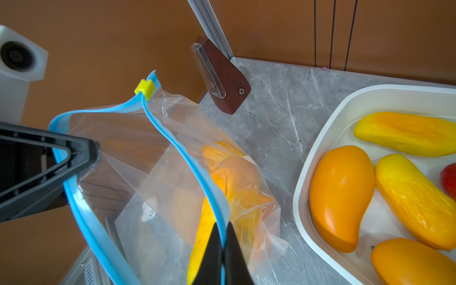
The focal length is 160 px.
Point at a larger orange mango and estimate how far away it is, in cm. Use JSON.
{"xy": [342, 186], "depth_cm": 24.9}
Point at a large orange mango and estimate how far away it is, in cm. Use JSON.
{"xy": [391, 129], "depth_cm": 26.0}
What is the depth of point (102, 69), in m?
0.418
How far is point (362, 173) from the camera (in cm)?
24.4
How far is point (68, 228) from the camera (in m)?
0.501
